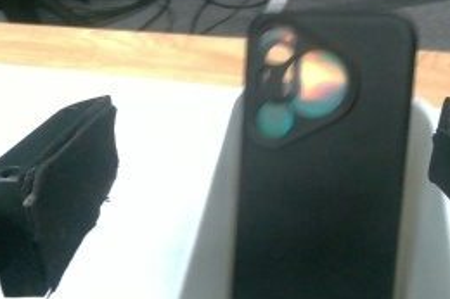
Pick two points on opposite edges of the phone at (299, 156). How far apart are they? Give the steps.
True size ~ 7.5 cm
Edge pixels: (241, 153), (403, 163)
Apparent size = sqrt((403 - 241)**2 + (163 - 153)**2) = 162 px
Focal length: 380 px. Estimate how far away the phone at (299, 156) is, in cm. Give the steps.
Distance = focal length * true size / apparent size = 380 * 7.5 / 162 = 17.6 cm
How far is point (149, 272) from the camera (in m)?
0.227
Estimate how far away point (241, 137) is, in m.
0.186
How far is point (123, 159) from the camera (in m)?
0.290
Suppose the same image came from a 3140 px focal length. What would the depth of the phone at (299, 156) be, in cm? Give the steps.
Distance = focal length * true size / apparent size = 3140 * 7.5 / 162 = 145.4 cm
